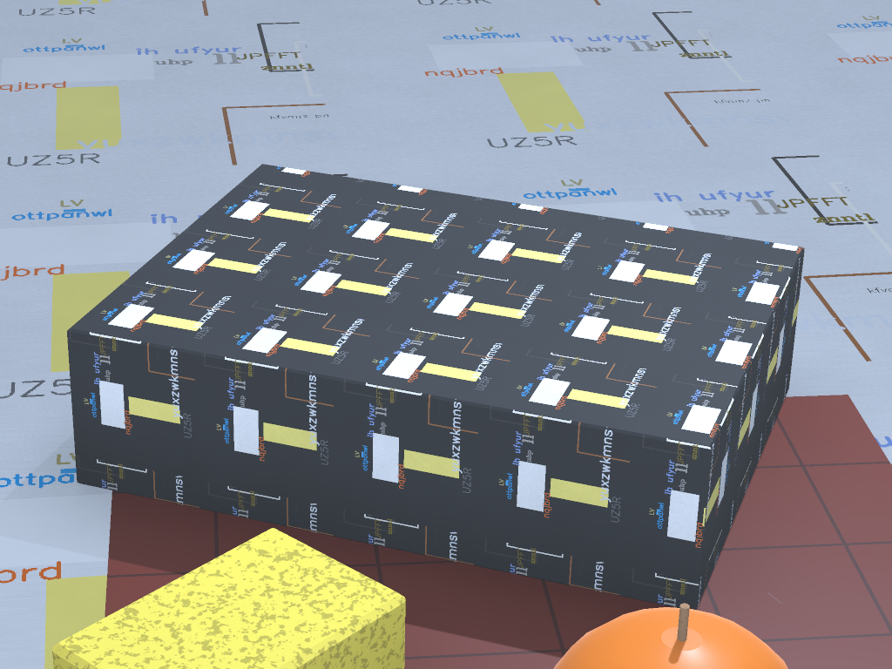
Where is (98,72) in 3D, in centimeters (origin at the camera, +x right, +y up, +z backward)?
(-19.1, 14.4, -111.5)

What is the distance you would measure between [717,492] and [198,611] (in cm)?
17.7

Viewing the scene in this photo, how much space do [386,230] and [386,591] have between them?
209mm

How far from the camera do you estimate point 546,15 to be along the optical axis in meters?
1.227

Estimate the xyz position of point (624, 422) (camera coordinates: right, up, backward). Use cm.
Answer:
(5.7, -2.8, -64.5)

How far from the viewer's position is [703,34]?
1.201 metres

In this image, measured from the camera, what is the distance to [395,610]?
0.599 metres

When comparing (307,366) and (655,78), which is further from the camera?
(655,78)

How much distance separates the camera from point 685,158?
102.1 cm

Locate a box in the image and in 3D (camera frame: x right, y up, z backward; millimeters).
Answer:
[446, 378], at (0, -14, -669)

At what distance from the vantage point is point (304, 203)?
0.798 m

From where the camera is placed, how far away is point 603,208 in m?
0.960

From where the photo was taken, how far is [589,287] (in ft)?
2.410

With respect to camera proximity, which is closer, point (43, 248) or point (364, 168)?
point (43, 248)

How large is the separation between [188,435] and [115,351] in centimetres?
3.8

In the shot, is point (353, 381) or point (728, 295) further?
point (728, 295)

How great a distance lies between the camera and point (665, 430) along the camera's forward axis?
0.641 meters

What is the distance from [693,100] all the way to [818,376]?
12.62 inches
